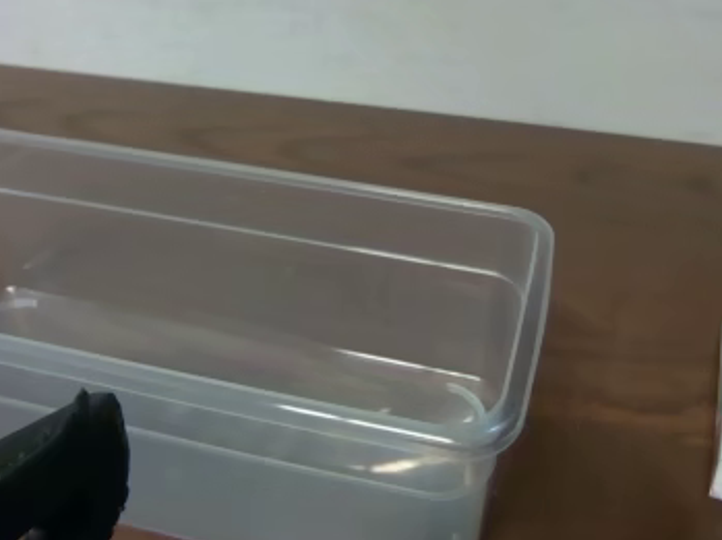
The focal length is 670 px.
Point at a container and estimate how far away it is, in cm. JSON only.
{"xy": [301, 313], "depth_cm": 34.8}
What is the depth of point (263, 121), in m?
0.60
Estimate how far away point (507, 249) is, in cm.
29.5
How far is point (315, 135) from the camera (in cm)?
58.0
